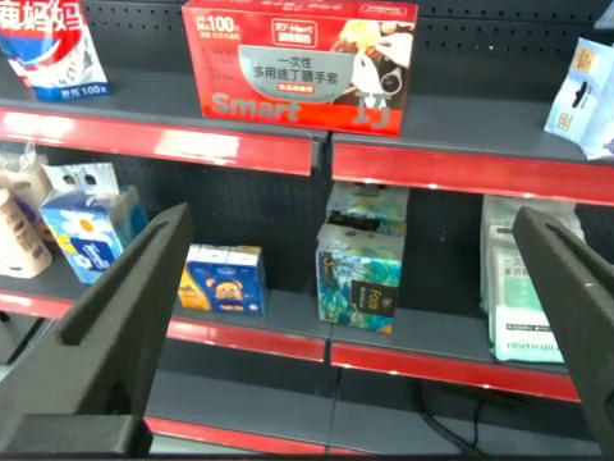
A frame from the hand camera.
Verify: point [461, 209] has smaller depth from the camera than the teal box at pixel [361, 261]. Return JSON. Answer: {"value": false}
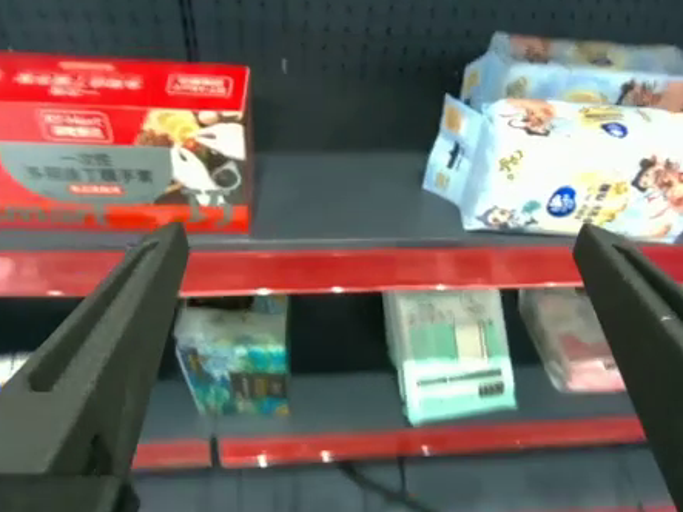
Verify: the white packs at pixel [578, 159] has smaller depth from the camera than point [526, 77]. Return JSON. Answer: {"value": true}
